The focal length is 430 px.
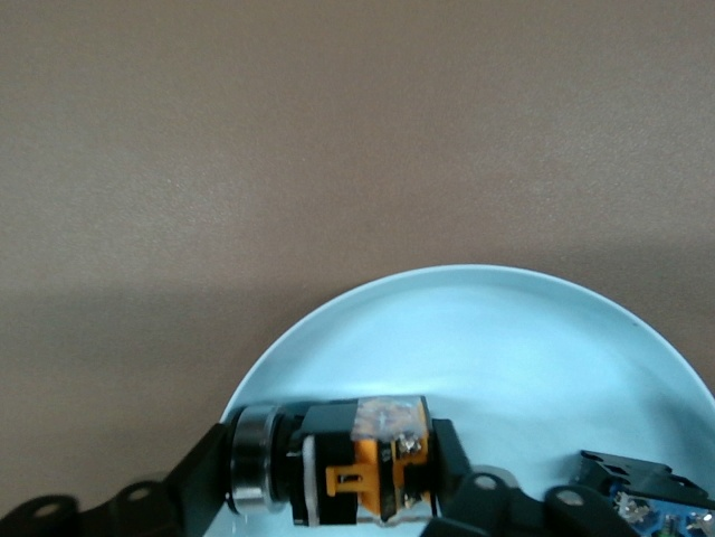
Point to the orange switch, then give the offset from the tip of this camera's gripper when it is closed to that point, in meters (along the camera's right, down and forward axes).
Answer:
(360, 465), offset (0.010, -0.006, -0.037)

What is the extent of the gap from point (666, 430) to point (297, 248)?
0.148 metres

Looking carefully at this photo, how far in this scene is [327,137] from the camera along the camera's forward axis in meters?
0.162

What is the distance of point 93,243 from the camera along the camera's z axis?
16.9 centimetres

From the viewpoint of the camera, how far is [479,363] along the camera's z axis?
6.22 inches

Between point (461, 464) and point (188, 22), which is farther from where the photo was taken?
point (188, 22)

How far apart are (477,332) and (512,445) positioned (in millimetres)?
44

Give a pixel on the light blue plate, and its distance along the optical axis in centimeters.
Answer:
(482, 335), 15.7 centimeters

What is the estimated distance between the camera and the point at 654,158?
15.5 cm

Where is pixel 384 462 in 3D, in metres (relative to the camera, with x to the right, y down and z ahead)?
(0.007, 0.056, 0.127)

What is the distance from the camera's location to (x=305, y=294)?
165 mm

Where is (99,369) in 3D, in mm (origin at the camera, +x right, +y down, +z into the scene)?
(-104, 38, 172)

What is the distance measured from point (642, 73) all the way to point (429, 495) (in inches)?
6.38

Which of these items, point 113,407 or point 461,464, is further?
point 113,407

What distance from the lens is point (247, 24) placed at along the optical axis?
0.162 m

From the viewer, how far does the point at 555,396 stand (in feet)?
0.515

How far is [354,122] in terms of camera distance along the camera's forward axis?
0.528 ft

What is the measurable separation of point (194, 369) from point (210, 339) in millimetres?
14

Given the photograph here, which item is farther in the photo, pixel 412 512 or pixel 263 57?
pixel 263 57
